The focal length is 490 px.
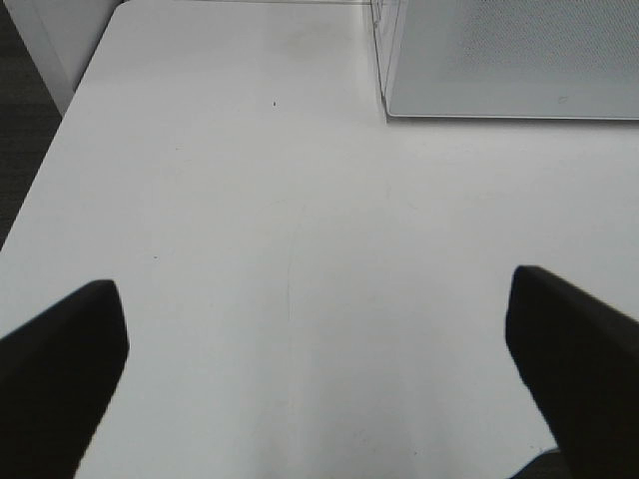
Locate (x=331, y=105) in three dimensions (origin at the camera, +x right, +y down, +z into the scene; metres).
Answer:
(0.017, -0.133, 0.582)

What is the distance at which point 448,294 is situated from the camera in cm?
43.1

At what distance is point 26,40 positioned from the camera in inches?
20.63

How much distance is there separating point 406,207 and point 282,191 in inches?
4.98

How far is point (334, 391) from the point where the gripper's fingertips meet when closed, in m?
0.277

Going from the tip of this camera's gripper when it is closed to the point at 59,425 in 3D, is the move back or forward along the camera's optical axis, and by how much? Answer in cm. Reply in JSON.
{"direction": "back", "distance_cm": 2.7}

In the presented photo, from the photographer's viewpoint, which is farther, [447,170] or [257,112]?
[257,112]

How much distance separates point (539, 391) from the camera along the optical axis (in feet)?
0.366

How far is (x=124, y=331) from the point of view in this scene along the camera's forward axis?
0.395ft

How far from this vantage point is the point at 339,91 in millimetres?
597

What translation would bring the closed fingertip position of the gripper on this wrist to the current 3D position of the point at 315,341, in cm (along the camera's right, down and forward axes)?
(-0.2, 7.0, 28.2)

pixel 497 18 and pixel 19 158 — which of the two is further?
pixel 19 158

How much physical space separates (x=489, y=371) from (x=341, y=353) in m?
0.117

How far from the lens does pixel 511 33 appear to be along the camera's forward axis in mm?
462

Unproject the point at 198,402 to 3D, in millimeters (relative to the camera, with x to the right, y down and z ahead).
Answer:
(-89, 139, 372)

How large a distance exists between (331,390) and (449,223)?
20.0 centimetres

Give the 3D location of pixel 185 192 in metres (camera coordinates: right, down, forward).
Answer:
(-0.133, -0.026, 0.496)

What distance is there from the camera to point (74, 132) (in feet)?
1.787

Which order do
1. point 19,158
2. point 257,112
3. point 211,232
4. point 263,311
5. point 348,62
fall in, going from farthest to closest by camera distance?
point 19,158
point 348,62
point 257,112
point 211,232
point 263,311

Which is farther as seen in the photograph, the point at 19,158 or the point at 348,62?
the point at 19,158

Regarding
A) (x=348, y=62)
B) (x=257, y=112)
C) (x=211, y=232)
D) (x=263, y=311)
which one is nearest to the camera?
(x=263, y=311)

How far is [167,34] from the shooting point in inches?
26.04

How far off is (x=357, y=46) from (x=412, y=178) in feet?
0.778

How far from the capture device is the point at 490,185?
51.0cm

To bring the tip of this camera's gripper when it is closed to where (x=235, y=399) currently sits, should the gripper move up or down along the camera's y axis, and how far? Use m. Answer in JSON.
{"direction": "down", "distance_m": 0.106}

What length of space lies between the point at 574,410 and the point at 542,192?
449 mm

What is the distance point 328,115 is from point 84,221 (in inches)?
11.12
